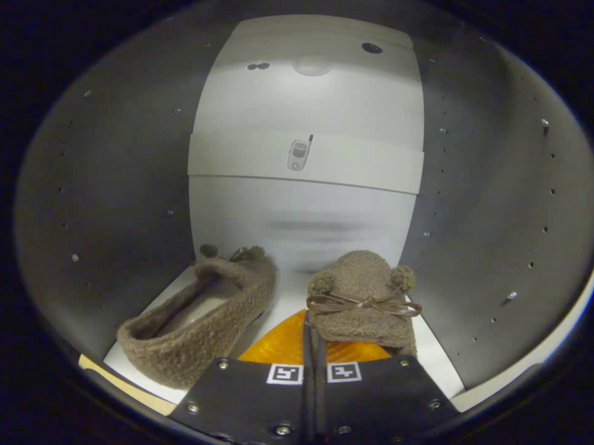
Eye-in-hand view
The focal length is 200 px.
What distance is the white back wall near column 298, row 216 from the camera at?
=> 27.4 cm
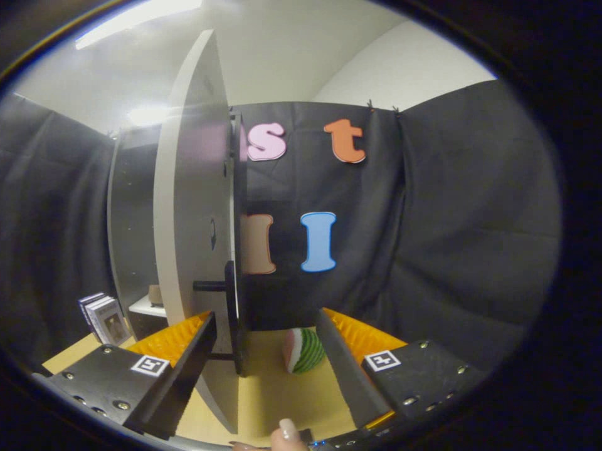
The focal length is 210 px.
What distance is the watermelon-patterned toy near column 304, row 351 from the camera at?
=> 59.4 cm
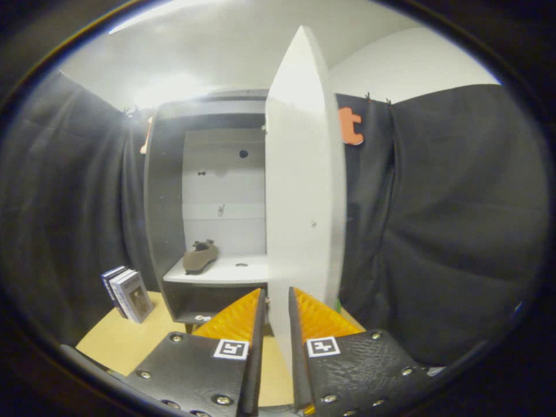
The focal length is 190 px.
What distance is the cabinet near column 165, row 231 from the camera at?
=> 54.0 cm
